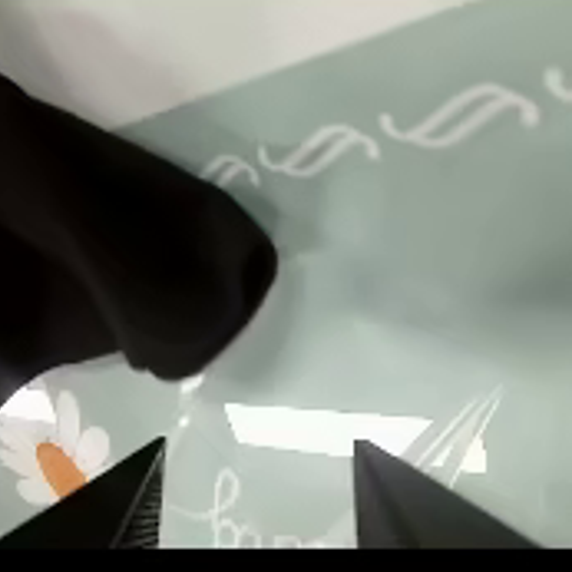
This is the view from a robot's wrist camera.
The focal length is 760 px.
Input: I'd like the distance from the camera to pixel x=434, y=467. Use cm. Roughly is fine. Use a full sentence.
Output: The camera is separated from pixel x=434, y=467 by 20cm.
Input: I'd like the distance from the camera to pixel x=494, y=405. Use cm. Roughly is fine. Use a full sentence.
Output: The camera is separated from pixel x=494, y=405 by 18cm.
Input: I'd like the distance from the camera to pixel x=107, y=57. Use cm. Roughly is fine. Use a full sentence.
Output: The camera is separated from pixel x=107, y=57 by 21cm.
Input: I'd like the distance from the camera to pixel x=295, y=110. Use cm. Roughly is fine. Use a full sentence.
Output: The camera is separated from pixel x=295, y=110 by 18cm.
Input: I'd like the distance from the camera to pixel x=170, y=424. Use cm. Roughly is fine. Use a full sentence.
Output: The camera is separated from pixel x=170, y=424 by 27cm.
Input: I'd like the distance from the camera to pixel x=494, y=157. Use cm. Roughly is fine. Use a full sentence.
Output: The camera is separated from pixel x=494, y=157 by 15cm.
